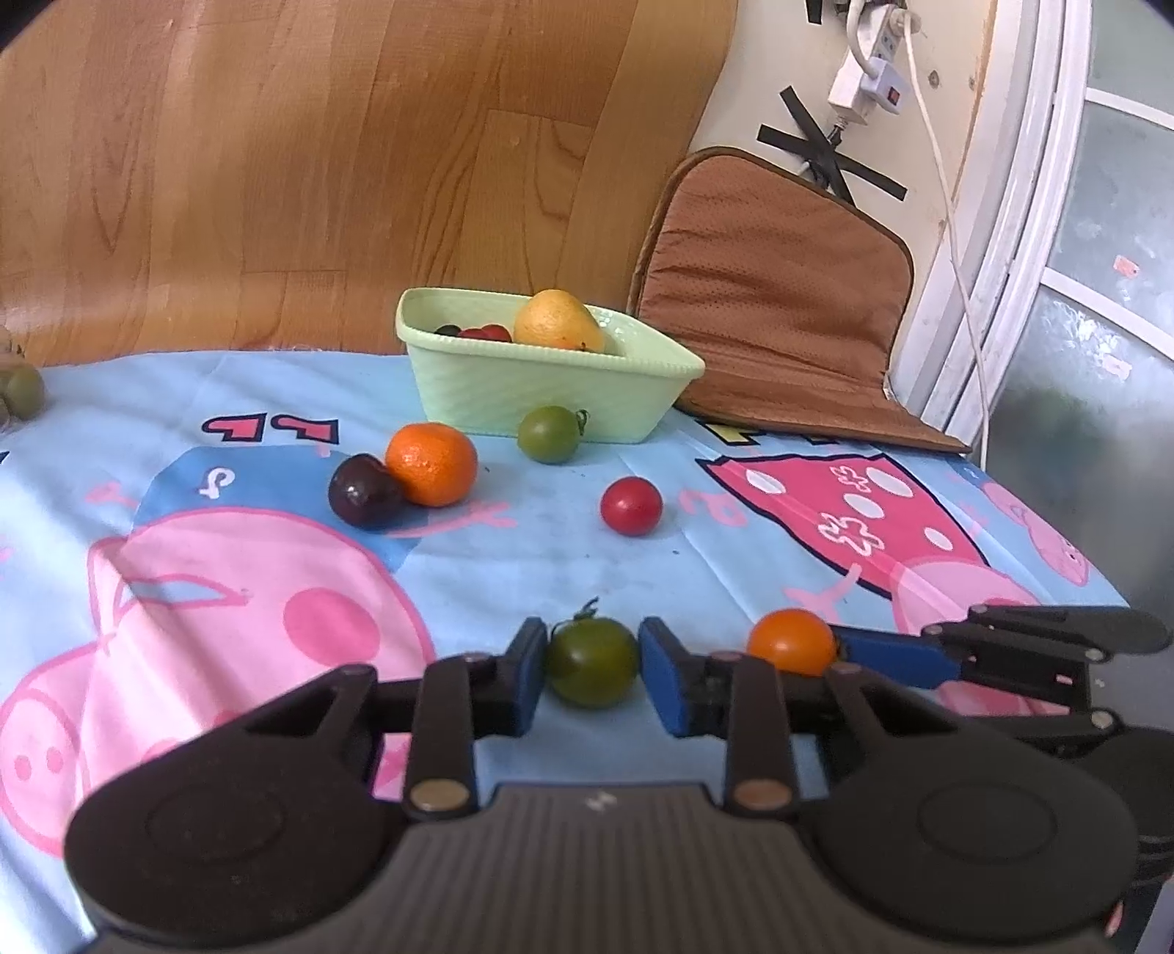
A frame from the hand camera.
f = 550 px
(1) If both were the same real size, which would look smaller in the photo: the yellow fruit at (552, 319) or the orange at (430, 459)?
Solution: The yellow fruit.
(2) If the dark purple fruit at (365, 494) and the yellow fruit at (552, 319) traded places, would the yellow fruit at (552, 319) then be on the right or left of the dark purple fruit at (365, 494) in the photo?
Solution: Left.
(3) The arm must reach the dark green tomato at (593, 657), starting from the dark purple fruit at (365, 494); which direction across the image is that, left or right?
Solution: Right.
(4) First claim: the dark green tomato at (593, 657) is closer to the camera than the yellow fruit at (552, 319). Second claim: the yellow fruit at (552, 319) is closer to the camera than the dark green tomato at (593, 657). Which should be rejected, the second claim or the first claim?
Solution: The second claim.
